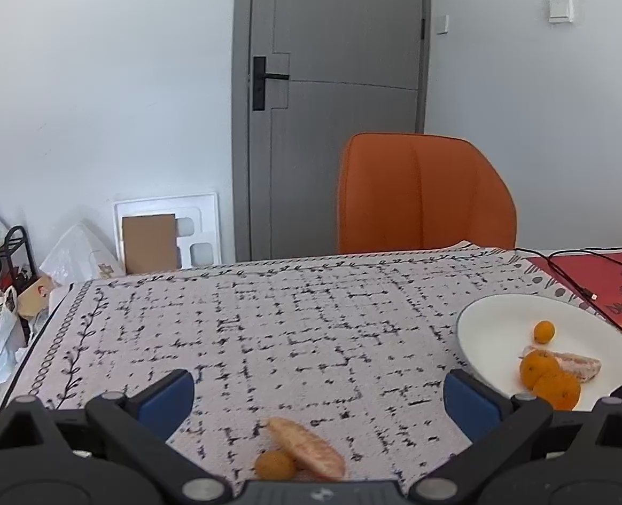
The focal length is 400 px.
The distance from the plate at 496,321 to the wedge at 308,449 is 0.255 m.
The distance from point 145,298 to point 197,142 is 1.279 m.
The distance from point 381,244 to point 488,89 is 0.925 m.
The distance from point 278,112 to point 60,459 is 1.683 m.
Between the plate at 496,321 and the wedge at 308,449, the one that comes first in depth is the wedge.
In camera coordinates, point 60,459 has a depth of 0.057 m.
